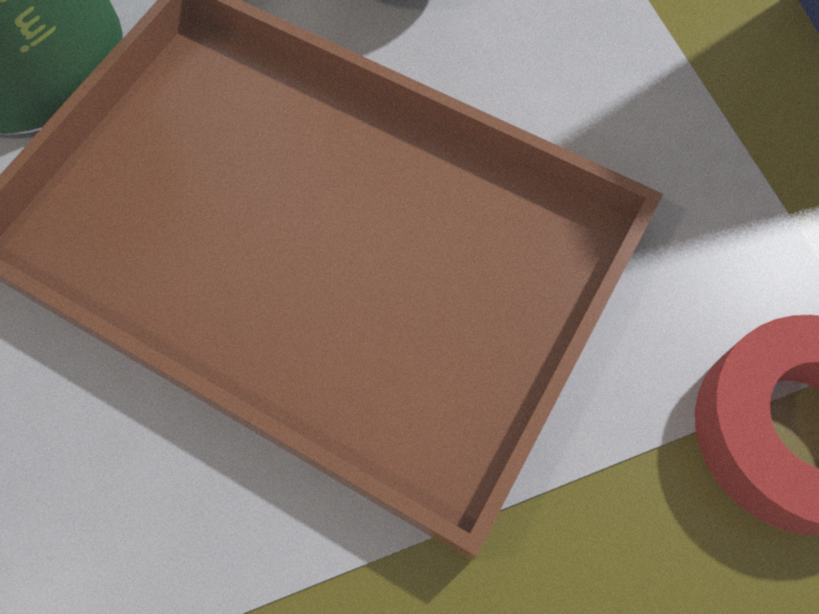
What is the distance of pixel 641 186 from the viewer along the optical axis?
247 millimetres

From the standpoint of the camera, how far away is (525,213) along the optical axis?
0.855 ft

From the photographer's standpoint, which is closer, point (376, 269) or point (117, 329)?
point (117, 329)

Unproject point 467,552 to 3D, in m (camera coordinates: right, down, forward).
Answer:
(0.016, 0.067, 0.207)

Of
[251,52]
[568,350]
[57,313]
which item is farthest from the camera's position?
[251,52]

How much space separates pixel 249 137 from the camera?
27.4 centimetres

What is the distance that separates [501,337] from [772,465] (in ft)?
0.28

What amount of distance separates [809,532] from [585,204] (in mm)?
122

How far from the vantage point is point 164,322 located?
24.7cm

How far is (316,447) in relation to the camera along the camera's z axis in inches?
8.51

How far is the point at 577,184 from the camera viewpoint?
259 mm

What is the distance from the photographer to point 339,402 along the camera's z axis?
236mm

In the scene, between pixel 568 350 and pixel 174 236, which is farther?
pixel 174 236

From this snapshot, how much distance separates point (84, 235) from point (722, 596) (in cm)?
23.0

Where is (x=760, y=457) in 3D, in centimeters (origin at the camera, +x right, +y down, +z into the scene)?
(9.7, 4.2, 21.2)

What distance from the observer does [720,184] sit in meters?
0.27

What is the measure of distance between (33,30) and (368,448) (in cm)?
16.9

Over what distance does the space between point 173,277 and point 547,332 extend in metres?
0.12

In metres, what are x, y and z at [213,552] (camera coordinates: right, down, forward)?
(-0.057, 0.072, 0.222)

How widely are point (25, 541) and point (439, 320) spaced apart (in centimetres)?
14.0

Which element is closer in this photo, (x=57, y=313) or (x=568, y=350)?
(x=568, y=350)

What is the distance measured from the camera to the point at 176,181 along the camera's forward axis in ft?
0.88

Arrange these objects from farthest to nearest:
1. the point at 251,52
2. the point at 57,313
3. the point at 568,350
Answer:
the point at 251,52, the point at 57,313, the point at 568,350
